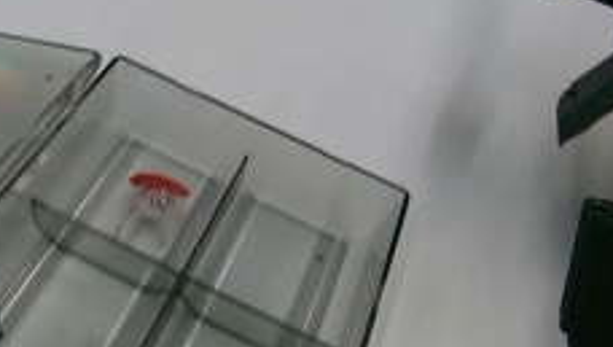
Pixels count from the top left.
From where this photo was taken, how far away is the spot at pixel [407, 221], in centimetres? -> 27.4 cm
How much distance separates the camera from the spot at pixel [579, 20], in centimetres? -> 41.3 cm
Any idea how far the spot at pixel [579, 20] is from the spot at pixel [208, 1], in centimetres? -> 25.1 cm
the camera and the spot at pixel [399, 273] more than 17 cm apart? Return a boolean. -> true
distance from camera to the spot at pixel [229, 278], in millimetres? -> 230 mm
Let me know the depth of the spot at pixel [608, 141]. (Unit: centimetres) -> 35.0 cm
